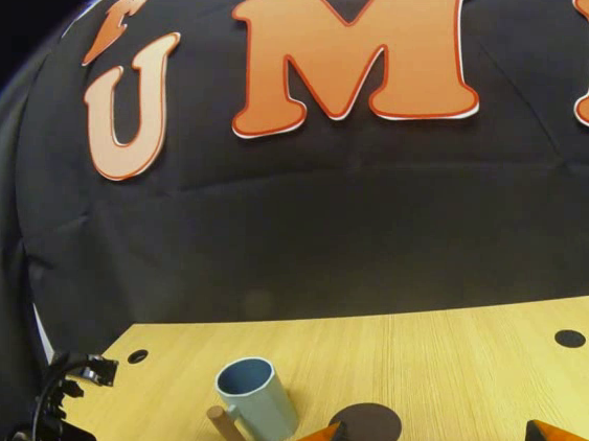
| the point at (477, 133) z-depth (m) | 0.423 |
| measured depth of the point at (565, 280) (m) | 0.449 |
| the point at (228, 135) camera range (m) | 0.526 |
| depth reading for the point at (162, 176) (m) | 0.585 |
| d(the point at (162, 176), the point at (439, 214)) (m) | 0.490 |
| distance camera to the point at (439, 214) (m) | 0.484 |
